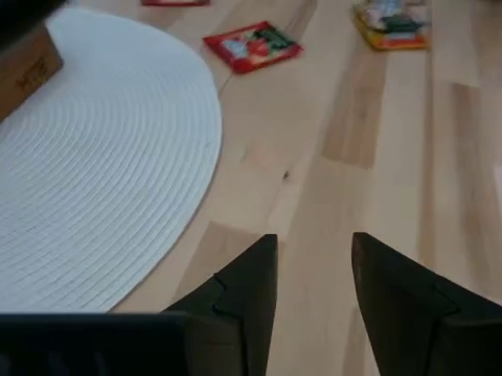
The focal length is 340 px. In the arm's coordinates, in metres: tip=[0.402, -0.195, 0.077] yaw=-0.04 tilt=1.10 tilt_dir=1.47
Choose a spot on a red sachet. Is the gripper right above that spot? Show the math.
Red sachet: pixel (253, 46)
Going straight down, the gripper lands at: (286, 340)
Offset right in the image ≈ -0.037 m
Offset up in the image ≈ 0.268 m
Image right, in the arm's axes = (cos(yaw), sin(yaw)) = (cos(-0.04), sin(-0.04)) = (0.999, -0.040)
Image up, in the arm's axes = (-sin(yaw), cos(yaw)) = (0.040, 0.999)
Move = offset right · image right + offset up · image up = -0.037 · (0.999, -0.040) + 0.268 · (0.040, 0.999) = (-0.026, 0.269) m
Goal = tip + move = (0.402, -0.195) + (-0.026, 0.269) = (0.376, 0.074) m
Distance to move = √((-0.026)² + 0.269²) = 0.270 m
Lined up (within 0.02 m)? 0.270 ≥ 0.02, so no
